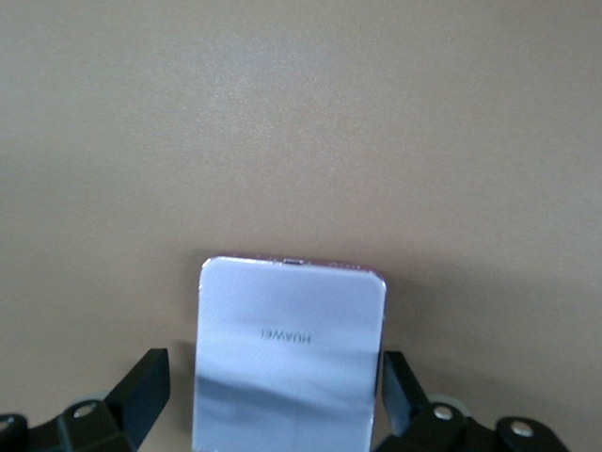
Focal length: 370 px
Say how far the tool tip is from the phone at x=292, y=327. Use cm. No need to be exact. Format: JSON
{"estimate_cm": 3}

